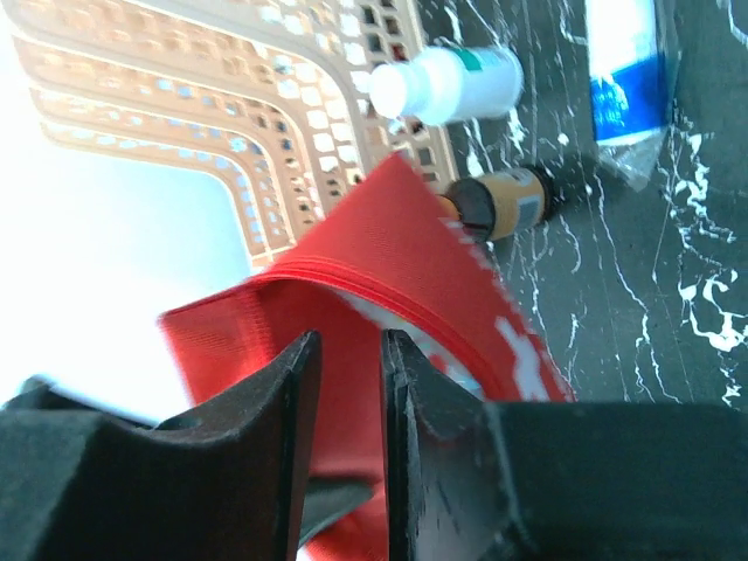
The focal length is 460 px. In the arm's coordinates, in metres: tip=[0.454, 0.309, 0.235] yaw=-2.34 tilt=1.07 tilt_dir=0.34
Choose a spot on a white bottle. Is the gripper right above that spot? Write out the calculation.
White bottle: pixel (445, 87)
Spot straight below the gripper: (677, 225)
Error right in the picture ~ -0.116 m
Error up in the picture ~ 0.063 m
Picture right, in the arm's axes = (cos(yaw), sin(yaw)) = (cos(-2.34), sin(-2.34)) = (-0.696, -0.718)
Picture up, in the arm's axes = (-sin(yaw), cos(yaw)) = (0.718, -0.696)
Move = error right * picture right + error up * picture up = -0.116 * (-0.696, -0.718) + 0.063 * (0.718, -0.696) = (0.126, 0.039) m
Goal = tip + move = (0.454, 0.309) + (0.126, 0.039) = (0.580, 0.348) m
Length of the move = sqrt(0.126**2 + 0.039**2) = 0.132 m
Lined up (within 0.02 m)? 0.132 >= 0.02, so no
